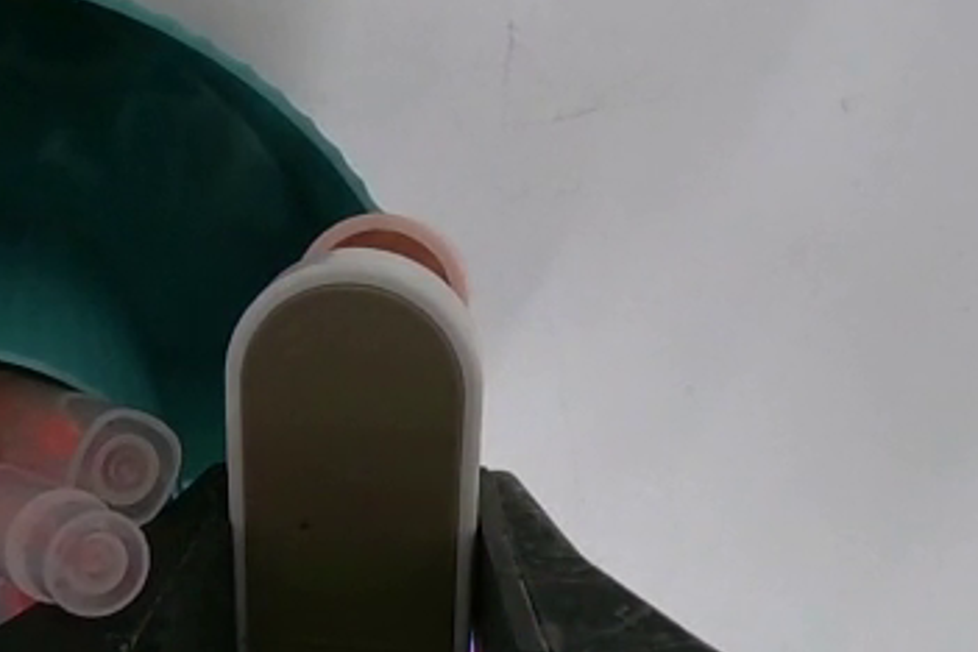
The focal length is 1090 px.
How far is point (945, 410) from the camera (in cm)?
33.3
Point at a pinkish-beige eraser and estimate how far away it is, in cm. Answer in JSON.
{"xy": [352, 511], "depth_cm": 11.8}
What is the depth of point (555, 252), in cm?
27.9
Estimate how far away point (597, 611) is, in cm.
9.0
